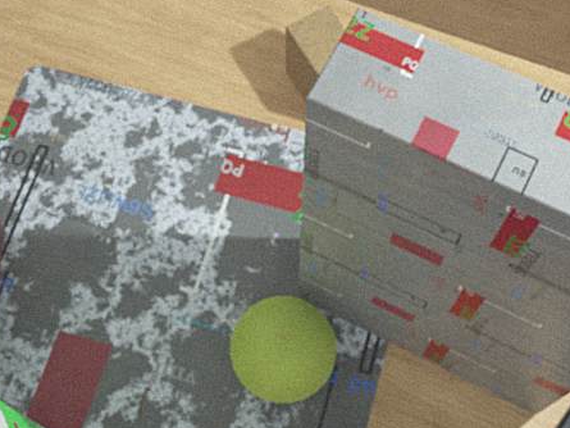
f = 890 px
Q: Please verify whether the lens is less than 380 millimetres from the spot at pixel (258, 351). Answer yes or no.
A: No.
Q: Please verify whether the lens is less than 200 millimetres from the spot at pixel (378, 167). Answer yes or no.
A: No.
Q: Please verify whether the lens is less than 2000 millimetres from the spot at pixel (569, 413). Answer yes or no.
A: Yes.
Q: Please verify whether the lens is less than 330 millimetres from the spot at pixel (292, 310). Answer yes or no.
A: No.
